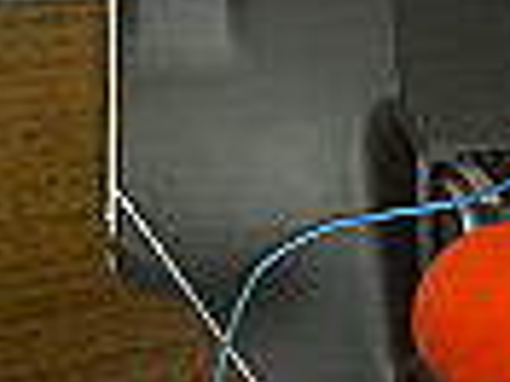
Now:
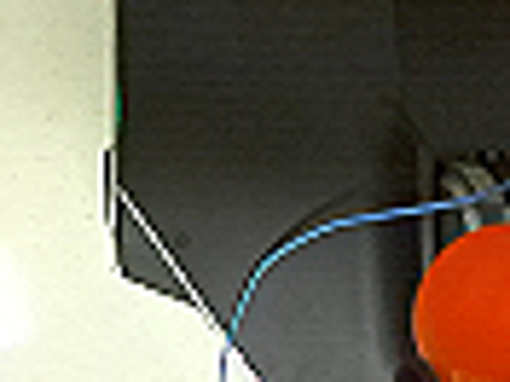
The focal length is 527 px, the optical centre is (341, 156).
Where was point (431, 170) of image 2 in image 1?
[429, 171]
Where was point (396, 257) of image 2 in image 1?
[396, 257]
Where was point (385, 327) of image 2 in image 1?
[384, 328]
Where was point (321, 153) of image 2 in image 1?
[320, 154]
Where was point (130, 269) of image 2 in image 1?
[129, 273]
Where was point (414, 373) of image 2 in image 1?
on the gripper
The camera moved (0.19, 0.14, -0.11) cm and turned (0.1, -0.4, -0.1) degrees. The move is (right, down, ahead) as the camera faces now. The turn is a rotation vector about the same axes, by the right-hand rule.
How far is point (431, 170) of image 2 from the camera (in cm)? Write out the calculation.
Match in image 1: (429, 171)
Lens distortion: small
With the camera's turn undone = (429, 171) rotated by (-0.1, 0.4, 0.1) degrees = (433, 172)
Disparity in x = 433 - 431 = 2 px, too small to triangulate
Estimated depth: about 38.5 cm
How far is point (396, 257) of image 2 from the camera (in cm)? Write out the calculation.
Match in image 1: (396, 257)
Lens distortion: small
With the camera's turn undone = (396, 257) rotated by (-0.1, 0.4, 0.1) degrees = (400, 258)
Disparity in x = 400 - 396 = 4 px, too small to triangulate
Estimated depth: about 40.7 cm
